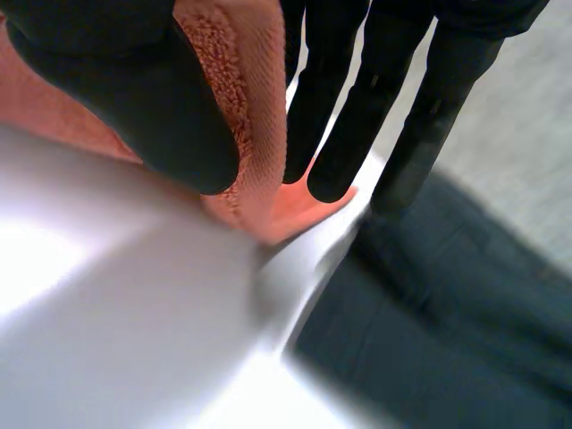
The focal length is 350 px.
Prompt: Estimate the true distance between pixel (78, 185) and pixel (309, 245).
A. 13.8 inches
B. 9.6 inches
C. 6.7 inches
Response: C

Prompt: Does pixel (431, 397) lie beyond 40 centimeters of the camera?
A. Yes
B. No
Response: B

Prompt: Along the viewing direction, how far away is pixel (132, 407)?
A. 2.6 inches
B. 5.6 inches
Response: B

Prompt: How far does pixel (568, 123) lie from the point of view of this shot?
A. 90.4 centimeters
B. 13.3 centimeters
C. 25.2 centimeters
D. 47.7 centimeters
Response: D

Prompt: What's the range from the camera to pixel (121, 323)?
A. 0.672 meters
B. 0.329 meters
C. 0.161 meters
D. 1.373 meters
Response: C

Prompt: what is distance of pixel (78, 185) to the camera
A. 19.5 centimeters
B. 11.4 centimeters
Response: A

